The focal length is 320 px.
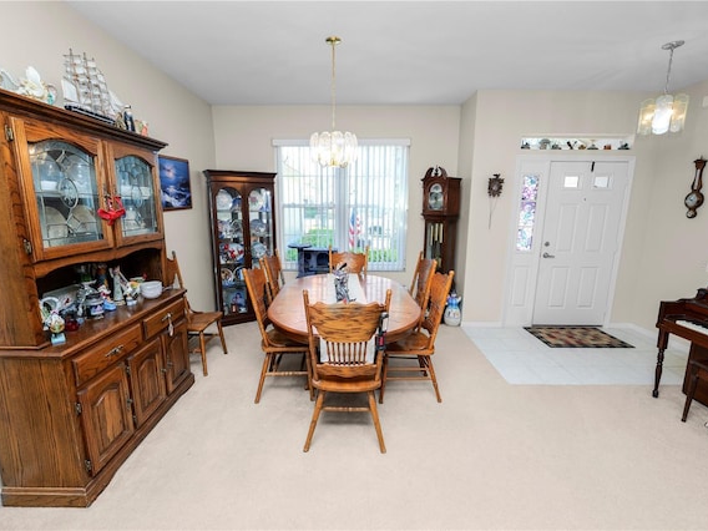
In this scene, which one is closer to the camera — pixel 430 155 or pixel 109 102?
pixel 109 102

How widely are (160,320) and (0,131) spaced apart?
133 cm

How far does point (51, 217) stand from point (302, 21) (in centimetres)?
196

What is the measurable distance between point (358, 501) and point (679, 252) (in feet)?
13.8

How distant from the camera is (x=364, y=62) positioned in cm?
291

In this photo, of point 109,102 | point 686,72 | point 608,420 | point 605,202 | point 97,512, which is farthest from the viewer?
point 605,202

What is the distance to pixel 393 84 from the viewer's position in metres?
3.47

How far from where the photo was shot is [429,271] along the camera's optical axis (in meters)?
2.98

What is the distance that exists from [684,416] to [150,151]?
431cm

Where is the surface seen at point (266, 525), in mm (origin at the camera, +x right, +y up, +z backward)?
(-431, -1266, -1557)

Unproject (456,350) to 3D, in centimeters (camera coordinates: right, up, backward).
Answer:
(110, -92, -349)

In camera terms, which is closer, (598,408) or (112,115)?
(112,115)

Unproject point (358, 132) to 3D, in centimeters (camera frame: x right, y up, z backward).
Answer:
(5, 179, -434)

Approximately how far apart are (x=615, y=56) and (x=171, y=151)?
416 centimetres

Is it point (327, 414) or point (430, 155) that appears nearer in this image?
point (327, 414)

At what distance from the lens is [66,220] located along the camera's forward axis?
1678 millimetres

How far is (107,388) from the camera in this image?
5.77 ft

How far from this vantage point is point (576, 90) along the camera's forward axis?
145 inches

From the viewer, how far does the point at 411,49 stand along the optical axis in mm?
2647

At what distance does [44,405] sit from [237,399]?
1229 millimetres

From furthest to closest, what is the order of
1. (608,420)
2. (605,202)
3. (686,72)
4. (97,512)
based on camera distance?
(605,202), (686,72), (608,420), (97,512)

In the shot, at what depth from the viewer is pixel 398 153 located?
4.43 m

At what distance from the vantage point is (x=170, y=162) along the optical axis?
10.5 feet
